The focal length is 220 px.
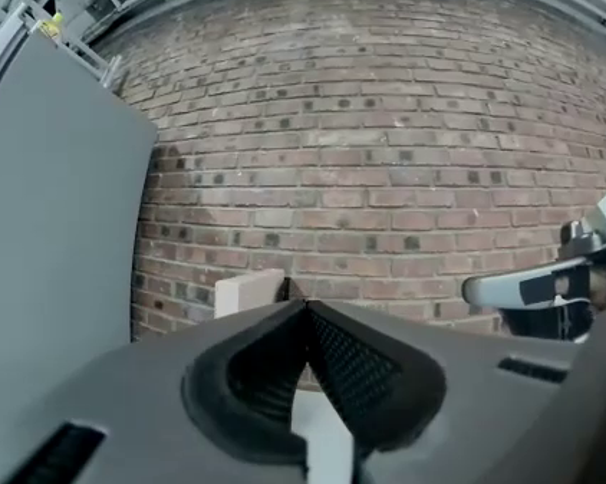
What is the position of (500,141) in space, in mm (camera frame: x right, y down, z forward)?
(608, -274, 476)

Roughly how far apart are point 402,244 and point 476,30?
0.94 m

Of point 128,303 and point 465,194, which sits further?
point 128,303

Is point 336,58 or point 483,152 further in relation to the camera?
point 336,58

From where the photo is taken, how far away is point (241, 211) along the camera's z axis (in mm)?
594

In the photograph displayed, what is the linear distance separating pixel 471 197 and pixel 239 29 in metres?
1.09

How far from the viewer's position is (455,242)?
0.51m

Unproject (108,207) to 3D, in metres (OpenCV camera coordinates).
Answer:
(-0.526, -0.069, 0.465)

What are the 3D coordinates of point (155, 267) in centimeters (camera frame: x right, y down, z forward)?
(-47.4, 10.0, 63.6)

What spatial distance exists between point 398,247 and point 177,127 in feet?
2.71

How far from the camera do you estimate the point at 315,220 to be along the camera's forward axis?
22.13 inches

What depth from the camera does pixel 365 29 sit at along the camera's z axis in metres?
0.54

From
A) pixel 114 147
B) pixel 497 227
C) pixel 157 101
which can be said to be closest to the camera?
pixel 114 147

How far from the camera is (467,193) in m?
0.50

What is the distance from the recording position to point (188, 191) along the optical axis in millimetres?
625

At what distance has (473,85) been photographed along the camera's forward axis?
0.48m

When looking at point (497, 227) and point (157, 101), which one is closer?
point (497, 227)

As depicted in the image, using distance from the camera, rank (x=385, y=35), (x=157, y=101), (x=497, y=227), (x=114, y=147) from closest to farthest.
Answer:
1. (x=114, y=147)
2. (x=497, y=227)
3. (x=385, y=35)
4. (x=157, y=101)

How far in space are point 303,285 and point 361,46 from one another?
801 mm

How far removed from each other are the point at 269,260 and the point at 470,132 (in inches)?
27.28

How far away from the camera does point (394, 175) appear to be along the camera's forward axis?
531 millimetres

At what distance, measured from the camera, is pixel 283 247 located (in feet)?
1.88

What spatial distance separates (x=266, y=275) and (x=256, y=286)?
63mm
